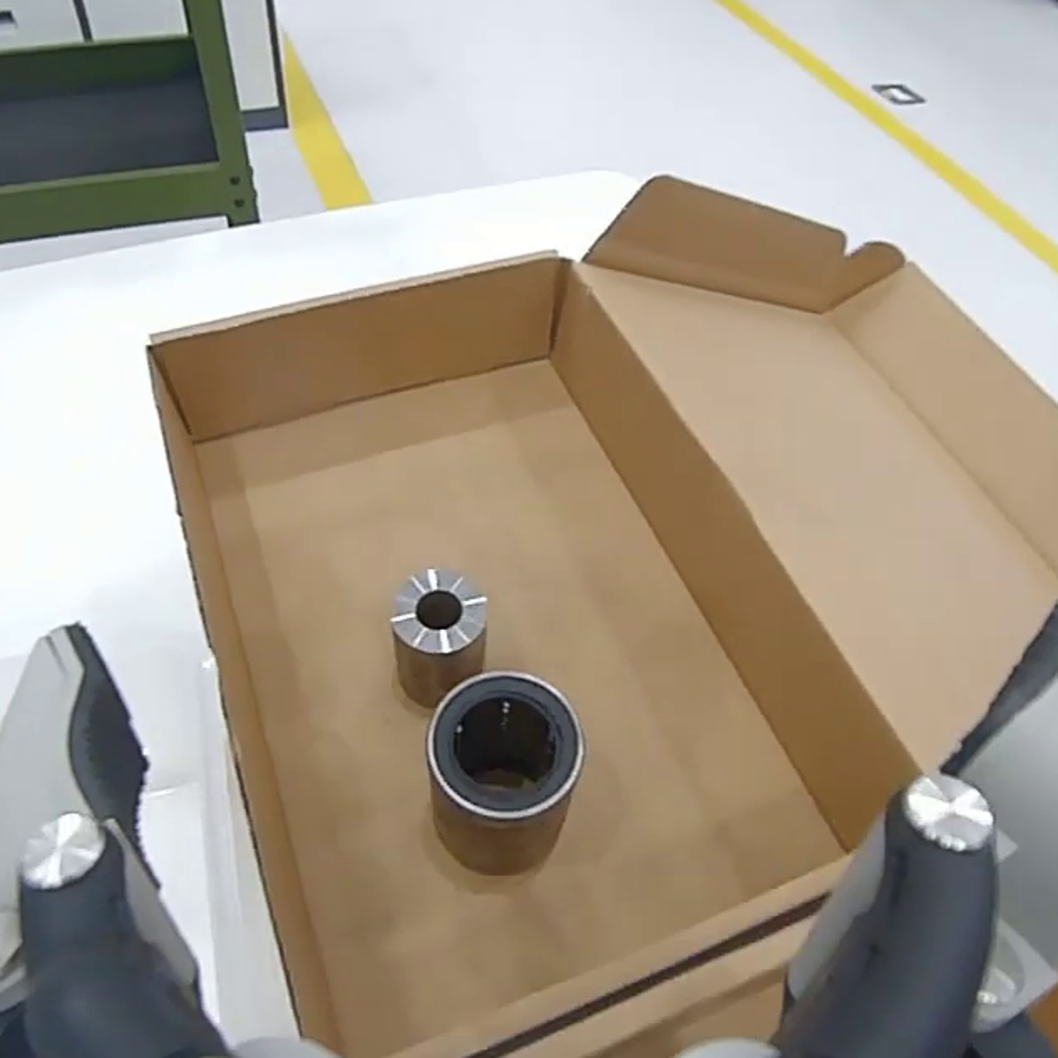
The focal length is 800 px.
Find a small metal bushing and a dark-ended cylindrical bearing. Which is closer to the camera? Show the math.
Small metal bushing: at (437, 616), depth ≈ 31.7 cm
Dark-ended cylindrical bearing: at (504, 745), depth ≈ 28.8 cm
Comparison: 28.8 < 31.7
Closer: dark-ended cylindrical bearing
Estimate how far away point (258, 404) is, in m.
0.406
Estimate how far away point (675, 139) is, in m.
1.746
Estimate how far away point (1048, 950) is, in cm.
8.1
